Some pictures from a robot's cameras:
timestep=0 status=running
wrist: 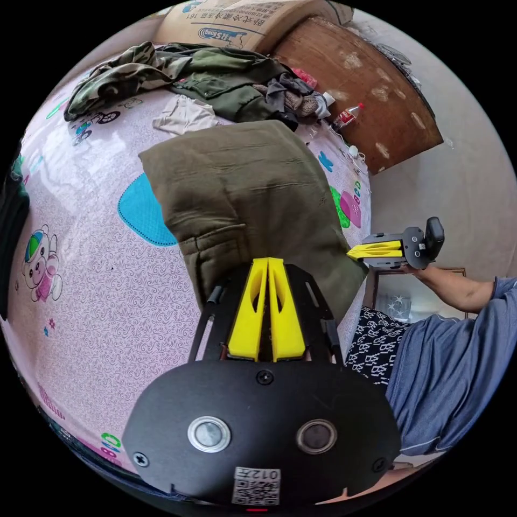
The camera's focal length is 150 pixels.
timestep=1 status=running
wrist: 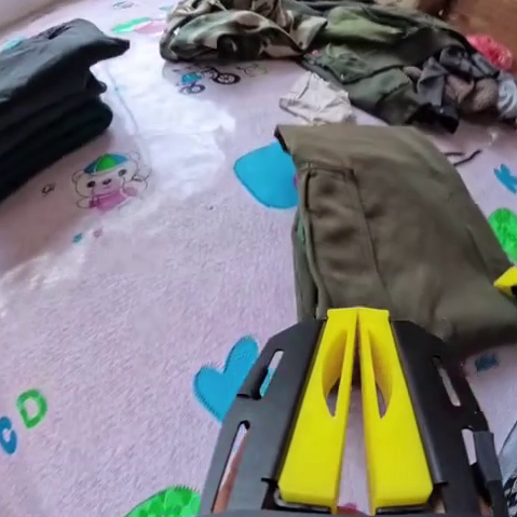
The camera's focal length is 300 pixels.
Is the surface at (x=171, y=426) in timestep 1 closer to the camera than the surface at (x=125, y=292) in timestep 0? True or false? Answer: False
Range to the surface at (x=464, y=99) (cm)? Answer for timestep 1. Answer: 57.5 centimetres
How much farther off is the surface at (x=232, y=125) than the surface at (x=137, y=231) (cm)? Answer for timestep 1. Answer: 12.1 centimetres
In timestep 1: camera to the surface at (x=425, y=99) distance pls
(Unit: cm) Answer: 53.9 centimetres
